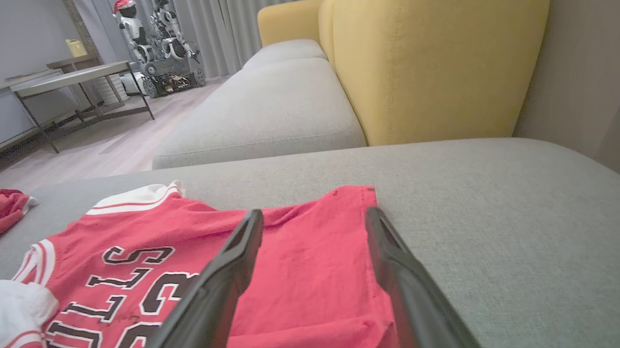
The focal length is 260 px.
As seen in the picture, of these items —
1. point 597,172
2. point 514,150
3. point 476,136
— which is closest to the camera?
point 597,172

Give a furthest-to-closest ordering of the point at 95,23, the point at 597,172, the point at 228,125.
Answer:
the point at 95,23 > the point at 228,125 > the point at 597,172

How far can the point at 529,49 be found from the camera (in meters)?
0.472

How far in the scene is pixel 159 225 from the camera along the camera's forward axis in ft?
0.860

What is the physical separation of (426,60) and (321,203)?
0.377 m

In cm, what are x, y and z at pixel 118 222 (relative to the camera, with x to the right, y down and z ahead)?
(-23.9, 6.0, 31.2)

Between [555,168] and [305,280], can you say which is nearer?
[305,280]

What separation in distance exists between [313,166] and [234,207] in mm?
137

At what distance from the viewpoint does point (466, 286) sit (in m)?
0.200

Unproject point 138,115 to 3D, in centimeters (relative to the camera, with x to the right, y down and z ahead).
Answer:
(-156.9, -53.2, 237.5)

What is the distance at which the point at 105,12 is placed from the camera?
3244mm

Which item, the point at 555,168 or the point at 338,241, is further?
the point at 555,168

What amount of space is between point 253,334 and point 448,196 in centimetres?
25.2

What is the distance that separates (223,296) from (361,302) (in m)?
0.153

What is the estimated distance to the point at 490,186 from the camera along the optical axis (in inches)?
11.96

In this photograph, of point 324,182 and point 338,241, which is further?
point 324,182

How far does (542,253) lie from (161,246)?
1.191 ft

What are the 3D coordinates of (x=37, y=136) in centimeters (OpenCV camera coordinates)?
(-246.4, -34.9, 224.6)

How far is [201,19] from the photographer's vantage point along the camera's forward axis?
130.19 inches

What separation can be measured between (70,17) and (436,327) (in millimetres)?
3914

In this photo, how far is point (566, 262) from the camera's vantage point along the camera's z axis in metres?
0.206

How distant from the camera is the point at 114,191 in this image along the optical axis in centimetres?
42.2

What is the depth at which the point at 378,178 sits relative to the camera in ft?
1.122
